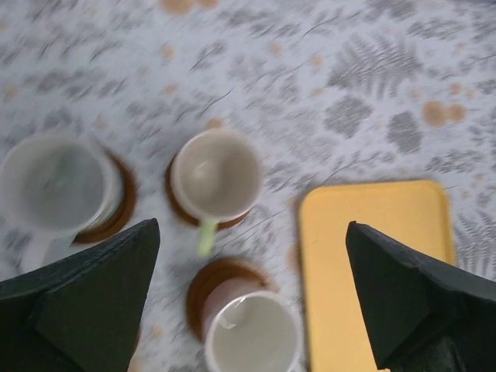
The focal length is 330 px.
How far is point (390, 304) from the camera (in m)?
0.103
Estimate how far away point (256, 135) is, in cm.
42.0
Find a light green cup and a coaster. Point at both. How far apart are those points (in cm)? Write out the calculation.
Light green cup: pixel (216, 174), depth ≈ 39.9 cm
Coaster: pixel (225, 269), depth ≈ 39.1 cm
Offset in the image plane ≈ 11.2 cm
Depth offset = 39.9 − 39.1 = 0.8 cm
Straight-line distance = √(offset in the image plane² + depth offset²) = √(11.2² + 0.8²) = 11.2 cm
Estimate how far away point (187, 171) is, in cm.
37.8
